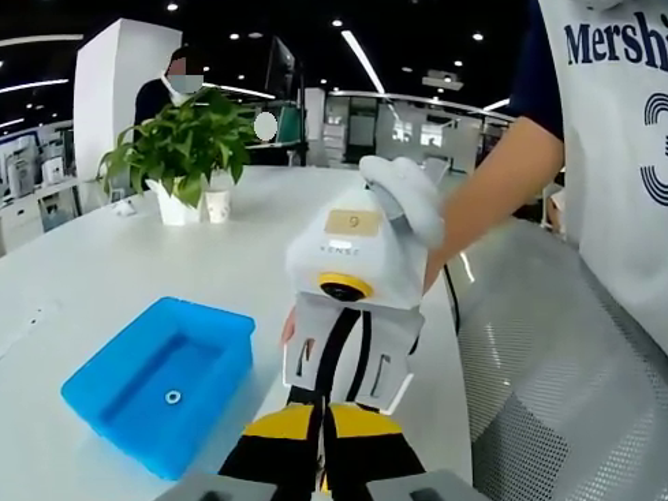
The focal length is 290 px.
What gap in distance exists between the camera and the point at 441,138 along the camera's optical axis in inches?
212.55

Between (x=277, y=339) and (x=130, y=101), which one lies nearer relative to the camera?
(x=277, y=339)

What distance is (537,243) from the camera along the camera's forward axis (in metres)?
0.293

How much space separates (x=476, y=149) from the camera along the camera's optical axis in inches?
207.52

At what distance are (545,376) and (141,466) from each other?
369 millimetres

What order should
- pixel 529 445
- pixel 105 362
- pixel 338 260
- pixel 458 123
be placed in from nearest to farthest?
pixel 338 260
pixel 529 445
pixel 105 362
pixel 458 123

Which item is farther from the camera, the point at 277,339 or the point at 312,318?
the point at 277,339

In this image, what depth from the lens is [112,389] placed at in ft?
0.623

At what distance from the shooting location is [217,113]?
594mm

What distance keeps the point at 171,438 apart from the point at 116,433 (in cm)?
8.9

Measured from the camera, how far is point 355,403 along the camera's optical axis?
0.524 feet

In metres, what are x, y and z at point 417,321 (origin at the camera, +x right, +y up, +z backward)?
(0.055, -0.045, -0.179)

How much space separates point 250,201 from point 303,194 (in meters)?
0.202

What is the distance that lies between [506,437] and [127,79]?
357.0 centimetres

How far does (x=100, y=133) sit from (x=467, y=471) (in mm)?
3526

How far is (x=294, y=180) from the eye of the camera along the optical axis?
4.218 ft

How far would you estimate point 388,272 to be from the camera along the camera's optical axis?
0.444 ft

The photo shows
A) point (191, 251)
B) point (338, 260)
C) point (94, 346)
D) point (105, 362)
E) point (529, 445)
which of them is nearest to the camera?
point (338, 260)

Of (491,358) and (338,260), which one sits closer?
(338,260)

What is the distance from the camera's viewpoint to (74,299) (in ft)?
1.065

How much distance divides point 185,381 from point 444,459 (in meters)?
0.249

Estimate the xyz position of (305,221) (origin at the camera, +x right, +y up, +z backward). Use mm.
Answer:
(-71, 72, -718)

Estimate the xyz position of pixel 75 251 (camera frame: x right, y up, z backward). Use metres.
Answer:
(-0.623, 0.015, -0.490)
